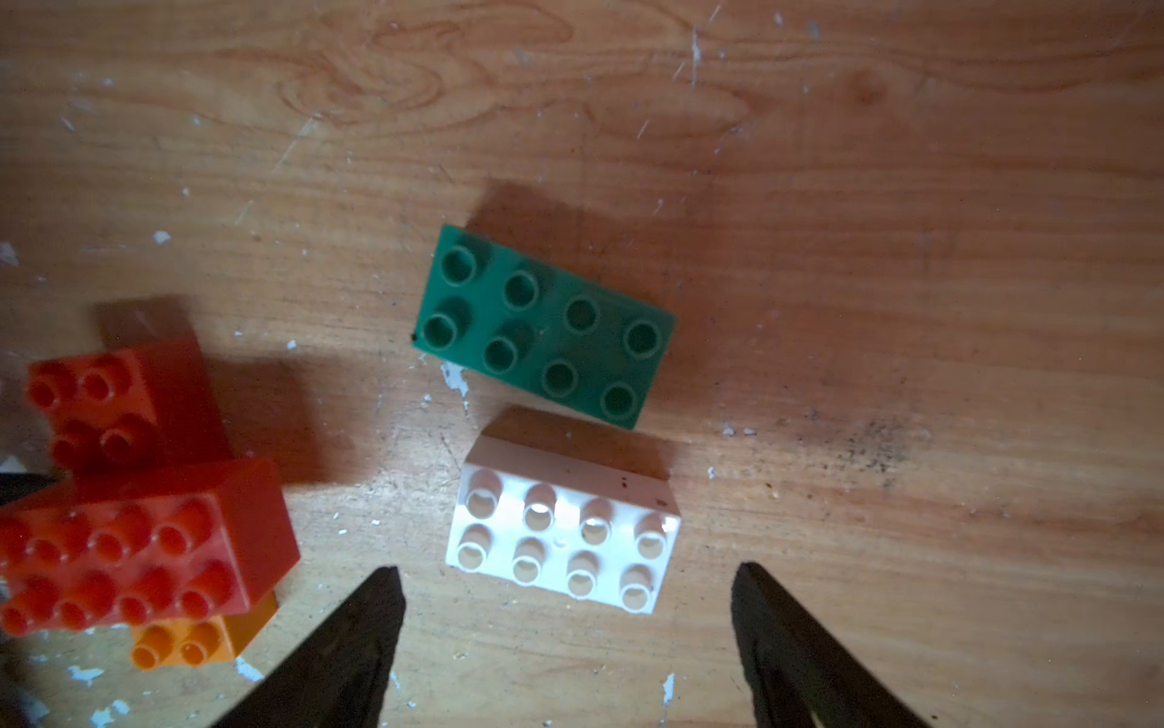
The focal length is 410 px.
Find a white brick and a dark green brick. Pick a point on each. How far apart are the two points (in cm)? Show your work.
White brick: at (567, 535), depth ≈ 11.9 cm
Dark green brick: at (544, 328), depth ≈ 10.6 cm
Difference in the image plane ≈ 5.6 cm
Depth difference = 11.9 - 10.6 = 1.3 cm
Total distance = √(difference in the image plane² + depth difference²) = √(5.6² + 1.3²) = 5.7 cm
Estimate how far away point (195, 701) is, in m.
0.160
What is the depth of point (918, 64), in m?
0.110
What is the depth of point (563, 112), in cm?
11.5
